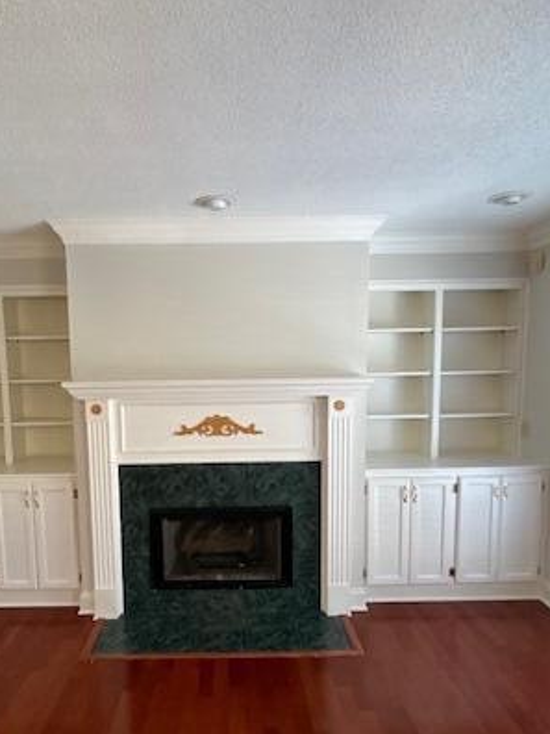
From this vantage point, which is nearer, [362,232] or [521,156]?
[521,156]

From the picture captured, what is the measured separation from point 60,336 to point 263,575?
89.2 inches

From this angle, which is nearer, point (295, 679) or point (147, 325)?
point (295, 679)

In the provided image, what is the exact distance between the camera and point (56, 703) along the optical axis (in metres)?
2.46

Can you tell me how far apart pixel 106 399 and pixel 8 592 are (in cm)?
163

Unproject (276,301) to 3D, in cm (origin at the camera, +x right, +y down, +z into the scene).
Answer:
(-1, -42, 356)

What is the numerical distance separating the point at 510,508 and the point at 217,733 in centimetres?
248

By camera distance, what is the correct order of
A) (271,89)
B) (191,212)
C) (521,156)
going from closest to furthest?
(271,89) → (521,156) → (191,212)

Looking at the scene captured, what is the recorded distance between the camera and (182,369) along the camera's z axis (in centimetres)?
348

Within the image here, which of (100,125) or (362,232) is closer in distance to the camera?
(100,125)

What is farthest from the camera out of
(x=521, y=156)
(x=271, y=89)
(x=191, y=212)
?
(x=191, y=212)

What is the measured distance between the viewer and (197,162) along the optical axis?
2371 mm

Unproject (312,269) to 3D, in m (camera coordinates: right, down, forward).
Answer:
(0.22, -0.62, 3.57)

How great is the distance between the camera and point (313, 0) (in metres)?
1.36

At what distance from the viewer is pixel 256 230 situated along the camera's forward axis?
11.4ft

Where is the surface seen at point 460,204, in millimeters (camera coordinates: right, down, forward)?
(1052, -919, 3265)

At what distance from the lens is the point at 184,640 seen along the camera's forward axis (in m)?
3.10

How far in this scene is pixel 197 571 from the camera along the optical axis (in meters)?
3.50

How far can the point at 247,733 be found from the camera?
2.31m

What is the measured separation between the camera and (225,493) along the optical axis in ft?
11.3

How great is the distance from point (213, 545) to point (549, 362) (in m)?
2.65

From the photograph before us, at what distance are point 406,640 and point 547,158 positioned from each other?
107 inches

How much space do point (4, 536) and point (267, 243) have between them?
269cm
